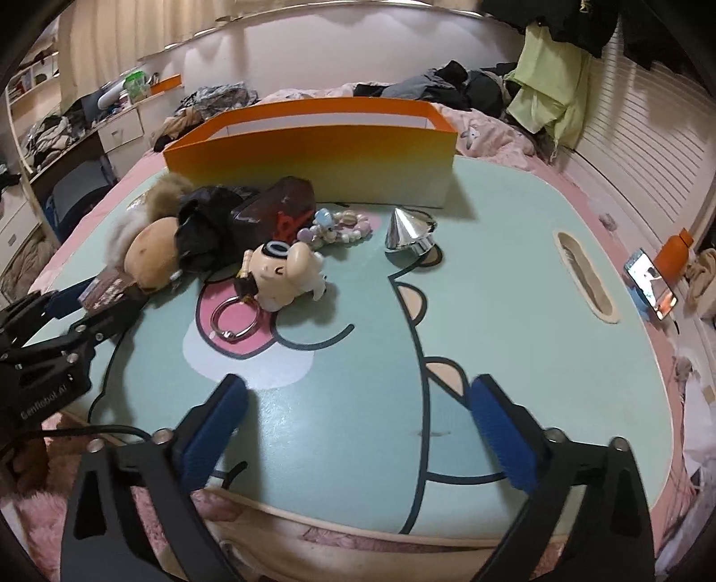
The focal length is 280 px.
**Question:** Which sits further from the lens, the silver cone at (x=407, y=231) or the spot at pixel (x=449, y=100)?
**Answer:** The spot at pixel (x=449, y=100)

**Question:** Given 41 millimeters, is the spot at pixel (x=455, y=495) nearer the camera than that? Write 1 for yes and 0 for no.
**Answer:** 0

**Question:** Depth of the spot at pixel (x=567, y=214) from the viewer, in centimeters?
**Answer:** 21.2 centimeters

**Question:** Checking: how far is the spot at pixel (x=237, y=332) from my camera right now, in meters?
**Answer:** 0.140 meters

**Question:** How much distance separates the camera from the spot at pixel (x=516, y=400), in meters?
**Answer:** 0.113 meters

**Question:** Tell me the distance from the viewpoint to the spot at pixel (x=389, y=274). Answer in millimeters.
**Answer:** 162 millimeters

